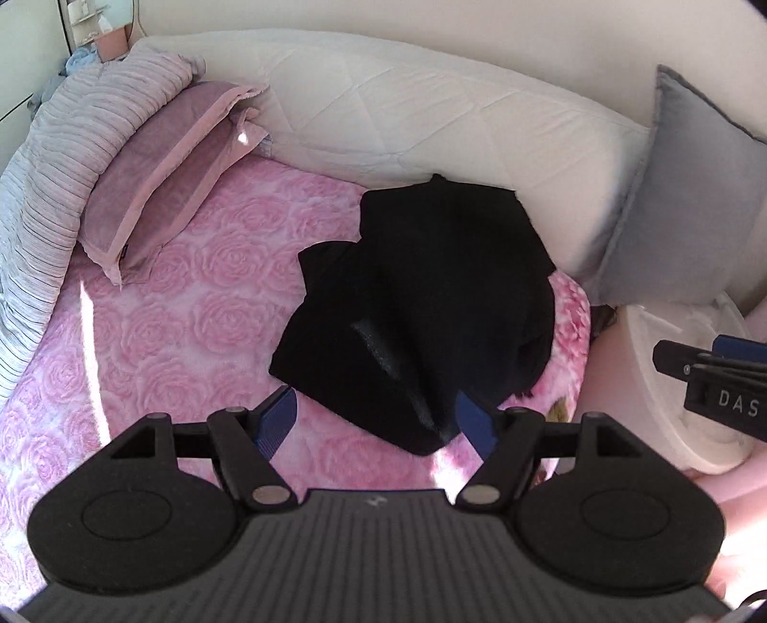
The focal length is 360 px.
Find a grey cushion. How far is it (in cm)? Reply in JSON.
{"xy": [648, 262], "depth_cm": 47.0}
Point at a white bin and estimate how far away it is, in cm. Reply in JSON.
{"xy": [624, 386], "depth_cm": 52.3}
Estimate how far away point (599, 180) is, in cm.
47.3
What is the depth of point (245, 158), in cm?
74.7
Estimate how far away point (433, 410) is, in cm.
40.4
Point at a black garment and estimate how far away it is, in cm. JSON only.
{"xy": [440, 304], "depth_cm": 44.7}
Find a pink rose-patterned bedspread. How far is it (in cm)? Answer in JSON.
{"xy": [185, 342], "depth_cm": 50.6}
